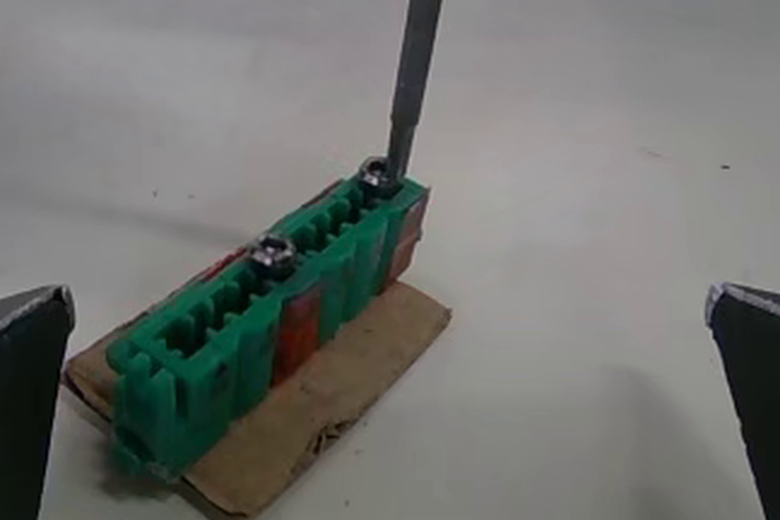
[request] Checking: how far is the small green terminal block from my camera right now? Answer in a sentence.
[reply] Along the camera's viewing axis, the small green terminal block is 9.6 cm out.
[request] What's the real length of the small green terminal block, longest dimension? Answer in a sentence.
[reply] Judging from the image, the small green terminal block is about 4.5 cm long.
